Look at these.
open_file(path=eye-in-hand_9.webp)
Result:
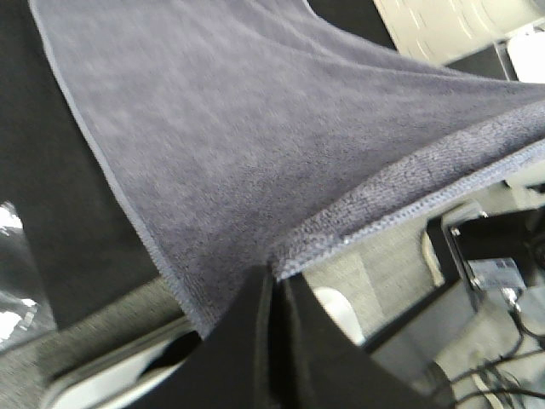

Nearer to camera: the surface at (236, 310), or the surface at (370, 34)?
surface at (236, 310)
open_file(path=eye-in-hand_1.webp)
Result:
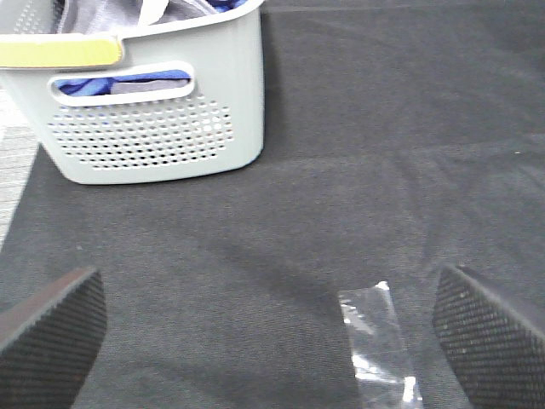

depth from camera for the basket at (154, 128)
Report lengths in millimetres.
411
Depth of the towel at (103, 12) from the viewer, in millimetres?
475
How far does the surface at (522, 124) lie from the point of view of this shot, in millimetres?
509
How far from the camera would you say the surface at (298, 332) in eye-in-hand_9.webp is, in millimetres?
82
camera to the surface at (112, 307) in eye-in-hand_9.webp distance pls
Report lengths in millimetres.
386
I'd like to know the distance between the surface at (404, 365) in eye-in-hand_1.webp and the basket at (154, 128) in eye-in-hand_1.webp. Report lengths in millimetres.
306
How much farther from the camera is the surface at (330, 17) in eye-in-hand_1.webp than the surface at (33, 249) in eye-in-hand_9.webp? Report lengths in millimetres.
335
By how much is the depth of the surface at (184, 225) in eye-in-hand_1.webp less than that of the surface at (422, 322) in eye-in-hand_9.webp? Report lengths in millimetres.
89
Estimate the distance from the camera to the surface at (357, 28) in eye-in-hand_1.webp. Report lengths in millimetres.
664
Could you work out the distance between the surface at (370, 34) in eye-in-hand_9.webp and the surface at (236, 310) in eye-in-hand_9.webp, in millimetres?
591
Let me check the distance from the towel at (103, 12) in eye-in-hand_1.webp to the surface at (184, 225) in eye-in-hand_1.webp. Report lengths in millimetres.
256
